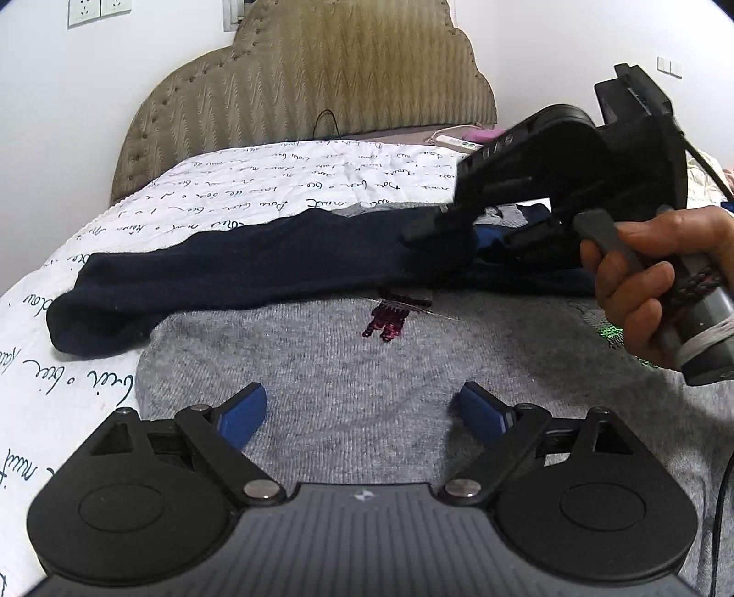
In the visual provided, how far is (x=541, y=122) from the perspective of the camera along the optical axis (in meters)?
0.13

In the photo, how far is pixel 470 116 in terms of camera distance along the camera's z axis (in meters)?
1.65

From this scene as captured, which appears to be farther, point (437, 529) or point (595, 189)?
point (595, 189)

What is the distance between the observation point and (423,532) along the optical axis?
4.8cm

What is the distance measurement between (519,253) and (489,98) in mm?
2085

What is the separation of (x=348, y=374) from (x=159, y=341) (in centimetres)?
10.1

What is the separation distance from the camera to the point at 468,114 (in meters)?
1.62

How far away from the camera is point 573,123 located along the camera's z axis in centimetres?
12.2

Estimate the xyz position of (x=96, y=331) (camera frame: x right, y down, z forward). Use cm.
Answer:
(-15.5, 1.6, 15.7)

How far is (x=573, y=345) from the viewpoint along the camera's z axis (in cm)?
17.2

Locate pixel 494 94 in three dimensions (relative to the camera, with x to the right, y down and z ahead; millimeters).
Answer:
(875, -1383, 1831)

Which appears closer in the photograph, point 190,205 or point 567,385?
point 567,385

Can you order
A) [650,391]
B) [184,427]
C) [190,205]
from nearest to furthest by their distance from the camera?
[184,427] → [650,391] → [190,205]

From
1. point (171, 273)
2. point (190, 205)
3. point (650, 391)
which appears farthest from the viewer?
point (190, 205)

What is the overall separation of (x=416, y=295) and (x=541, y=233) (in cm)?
9.0

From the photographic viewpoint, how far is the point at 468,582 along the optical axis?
0.117 ft

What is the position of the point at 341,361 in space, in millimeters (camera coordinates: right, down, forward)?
(-9, 27, 164)

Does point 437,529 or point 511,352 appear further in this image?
point 511,352

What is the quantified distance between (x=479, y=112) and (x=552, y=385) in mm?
2033

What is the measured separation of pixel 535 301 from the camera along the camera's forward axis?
0.687 ft

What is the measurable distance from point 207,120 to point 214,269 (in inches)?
29.94

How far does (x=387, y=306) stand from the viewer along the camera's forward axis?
20.2 centimetres

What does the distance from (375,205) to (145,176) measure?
66.0cm
